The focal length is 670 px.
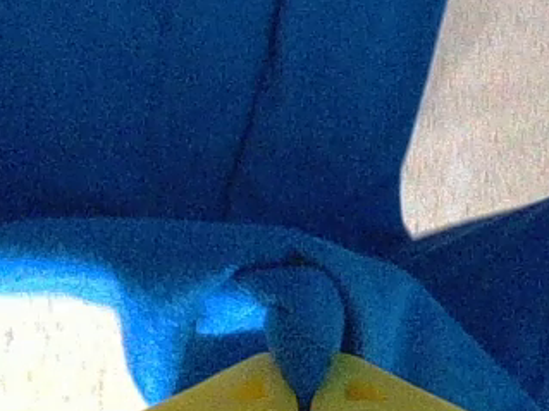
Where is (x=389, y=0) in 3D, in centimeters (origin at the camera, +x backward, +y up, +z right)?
(-27.6, 8.7, 4.9)

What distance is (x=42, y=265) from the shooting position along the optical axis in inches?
6.92

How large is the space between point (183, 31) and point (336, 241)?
0.405ft

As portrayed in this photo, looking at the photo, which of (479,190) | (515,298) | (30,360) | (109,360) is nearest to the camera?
(515,298)

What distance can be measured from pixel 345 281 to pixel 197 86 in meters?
0.128

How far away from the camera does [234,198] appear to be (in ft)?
0.850

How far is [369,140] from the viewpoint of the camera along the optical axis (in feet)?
0.976

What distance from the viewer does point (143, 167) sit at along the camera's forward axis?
226 millimetres

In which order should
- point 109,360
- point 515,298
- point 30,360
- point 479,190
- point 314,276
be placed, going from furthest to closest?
point 479,190, point 109,360, point 30,360, point 515,298, point 314,276

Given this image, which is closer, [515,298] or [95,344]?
[515,298]

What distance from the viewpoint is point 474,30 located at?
339 millimetres

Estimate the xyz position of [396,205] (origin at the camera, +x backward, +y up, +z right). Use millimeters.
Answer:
(-325, 0, 59)

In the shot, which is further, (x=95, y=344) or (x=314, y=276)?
(x=95, y=344)

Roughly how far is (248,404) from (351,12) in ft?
0.698

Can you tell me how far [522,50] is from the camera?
38.0 cm

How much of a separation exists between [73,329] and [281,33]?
0.128 metres

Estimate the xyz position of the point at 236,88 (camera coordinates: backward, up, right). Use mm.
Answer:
(-240, 42, -14)

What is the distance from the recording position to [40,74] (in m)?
0.192

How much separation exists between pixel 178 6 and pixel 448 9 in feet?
0.523

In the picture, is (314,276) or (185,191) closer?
(314,276)

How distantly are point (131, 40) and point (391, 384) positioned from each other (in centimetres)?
15.6

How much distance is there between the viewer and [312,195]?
283 mm

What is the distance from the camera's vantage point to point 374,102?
11.48 inches
